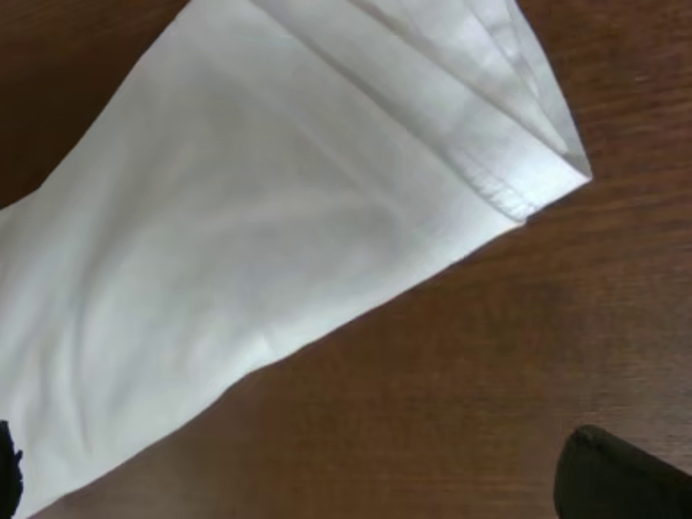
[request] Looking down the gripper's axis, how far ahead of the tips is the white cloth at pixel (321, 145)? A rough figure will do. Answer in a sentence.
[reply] It's 11 cm.
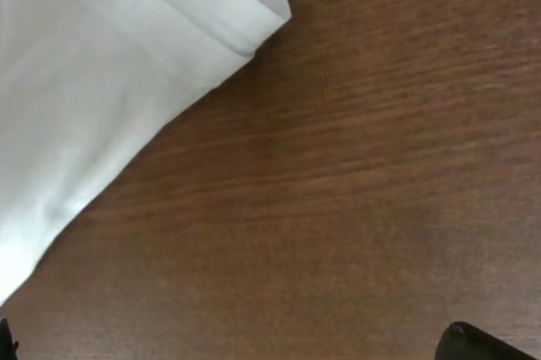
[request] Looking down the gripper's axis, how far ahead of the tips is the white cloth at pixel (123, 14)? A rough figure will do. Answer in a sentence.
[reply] It's 13 cm.
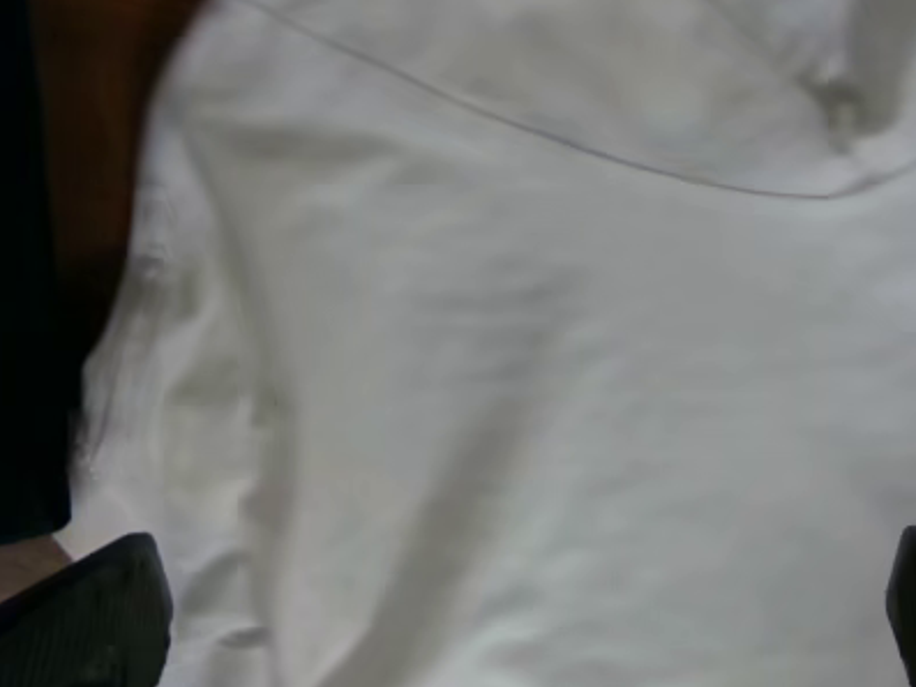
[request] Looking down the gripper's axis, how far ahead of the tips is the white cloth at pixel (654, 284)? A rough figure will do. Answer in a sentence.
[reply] It's 13 cm.
